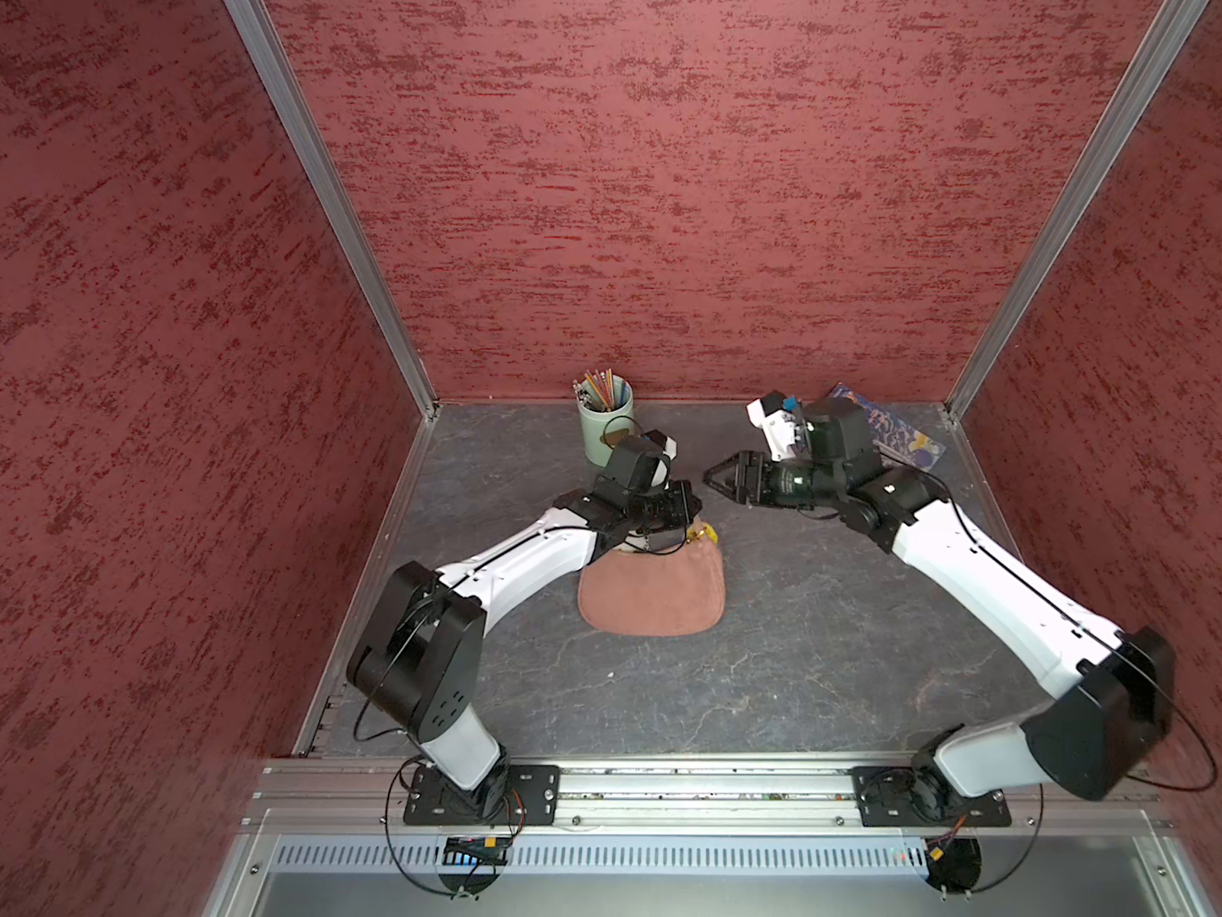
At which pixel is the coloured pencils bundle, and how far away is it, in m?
(604, 390), 1.060 m
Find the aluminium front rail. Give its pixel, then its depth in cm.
(686, 797), 76.7 cm
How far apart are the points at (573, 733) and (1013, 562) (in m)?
0.628
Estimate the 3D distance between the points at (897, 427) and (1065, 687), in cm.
79.6
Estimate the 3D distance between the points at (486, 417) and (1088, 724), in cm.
110.8
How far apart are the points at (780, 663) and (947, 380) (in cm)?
74.9
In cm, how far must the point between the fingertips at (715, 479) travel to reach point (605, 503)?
16.6
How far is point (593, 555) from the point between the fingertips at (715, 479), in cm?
21.0
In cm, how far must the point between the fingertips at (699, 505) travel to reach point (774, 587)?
21.6
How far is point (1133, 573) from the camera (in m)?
0.800
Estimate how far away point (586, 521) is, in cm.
62.6
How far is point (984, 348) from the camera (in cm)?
112.3
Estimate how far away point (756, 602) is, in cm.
94.2
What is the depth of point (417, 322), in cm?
111.2
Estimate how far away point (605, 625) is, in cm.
89.3
